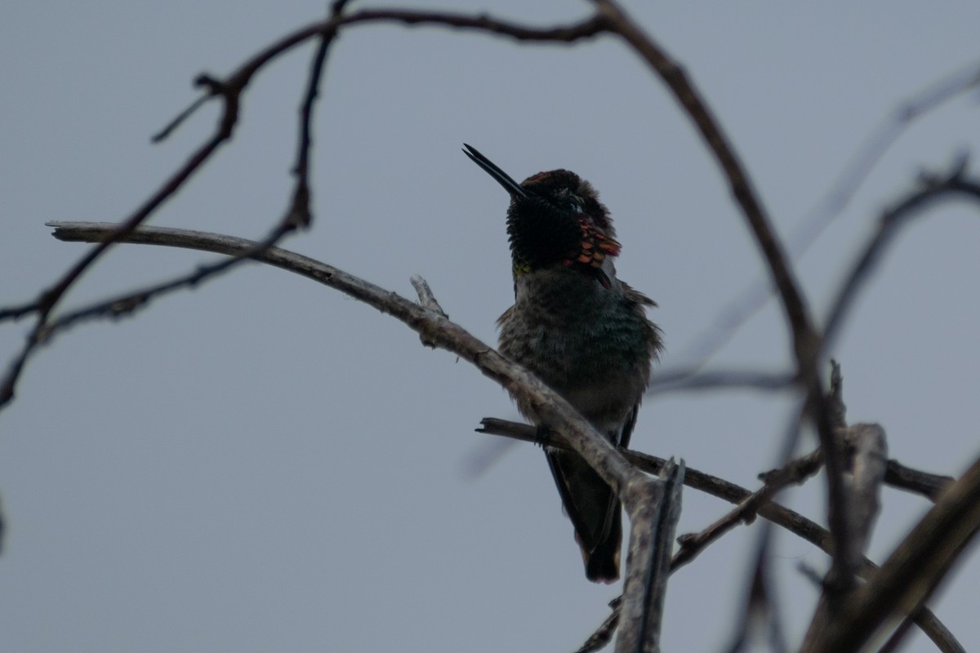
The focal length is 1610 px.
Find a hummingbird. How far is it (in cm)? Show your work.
Pixel: (575, 335)
Opposite edges: (549, 171), (613, 579)
Apparent size = sqrt((613 - 549)**2 + (579 - 171)**2) = 413 px
True size ~ 8.7 cm
Distance from the camera = focal length * true size / apparent size = 1610 * 8.7 / 413 = 33.9 cm
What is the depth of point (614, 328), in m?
0.336
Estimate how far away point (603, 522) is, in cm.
33.4
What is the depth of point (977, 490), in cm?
15.4
